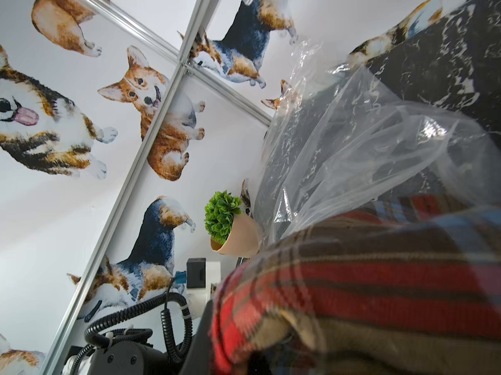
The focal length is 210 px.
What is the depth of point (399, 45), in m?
0.472
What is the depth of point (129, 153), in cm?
67.2
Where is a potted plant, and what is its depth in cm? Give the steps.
Position in the image: (231, 228)
Edge pixels: (205, 224), (256, 224)
Span in pixels = 256 − 205 = 51 px
Physical span ≈ 14.9 cm
Distance from the camera = focal length × physical span / span in pixels = 210 × 14.9 / 51 = 61.4 cm
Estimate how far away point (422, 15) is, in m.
0.440
